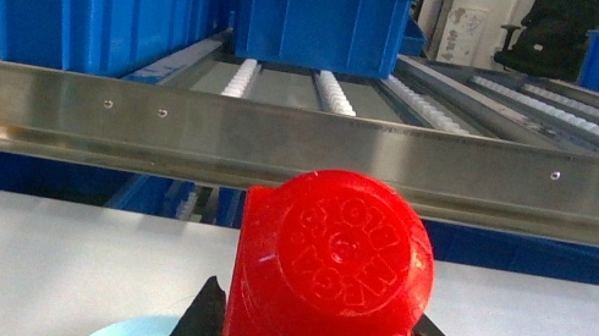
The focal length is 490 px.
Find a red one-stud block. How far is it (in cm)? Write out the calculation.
Location: (335, 268)
Edge pixels: (236, 259), (429, 293)
Size in the image = sqrt((429 - 236)^2 + (293 - 259)^2) = 196 px
Real size: about 3.1 cm
Distance from the camera = focal length * real size / size in the image = 490 * 3.1 / 196 = 7.8 cm
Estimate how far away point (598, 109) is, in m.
1.062
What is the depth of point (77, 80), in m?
0.493
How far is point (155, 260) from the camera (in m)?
0.538
